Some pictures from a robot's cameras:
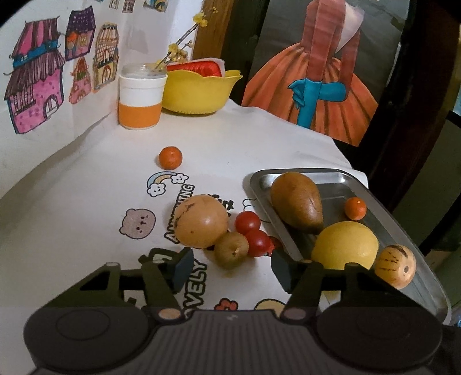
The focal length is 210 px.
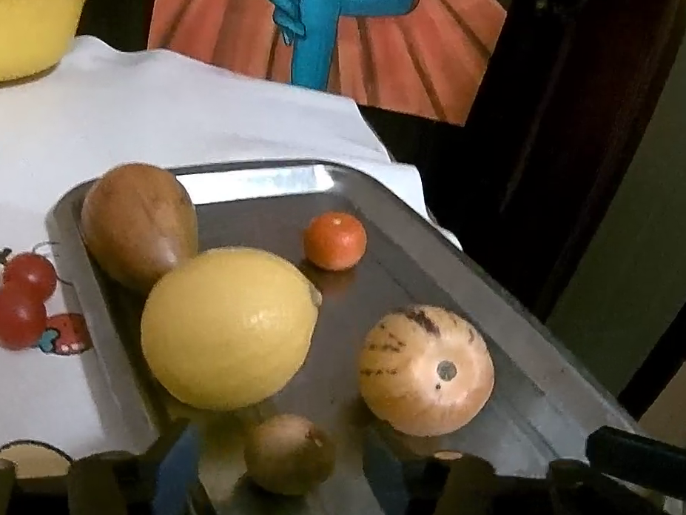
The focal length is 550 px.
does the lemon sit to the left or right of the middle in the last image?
left

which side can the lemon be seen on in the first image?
right

